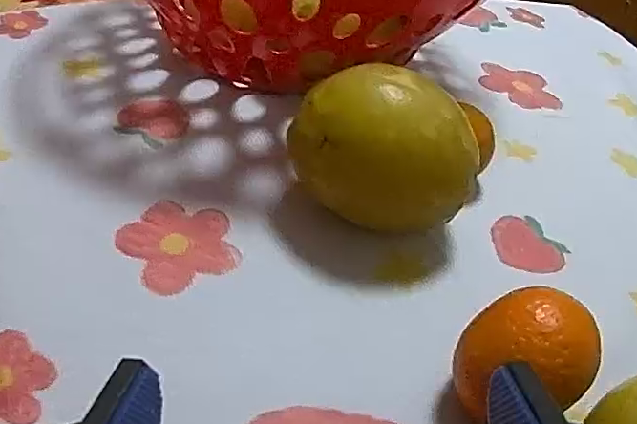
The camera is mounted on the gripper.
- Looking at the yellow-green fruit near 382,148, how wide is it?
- 3 in.
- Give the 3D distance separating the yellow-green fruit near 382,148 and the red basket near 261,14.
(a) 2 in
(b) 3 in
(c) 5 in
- b
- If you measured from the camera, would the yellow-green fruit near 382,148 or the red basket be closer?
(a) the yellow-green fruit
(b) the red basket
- a
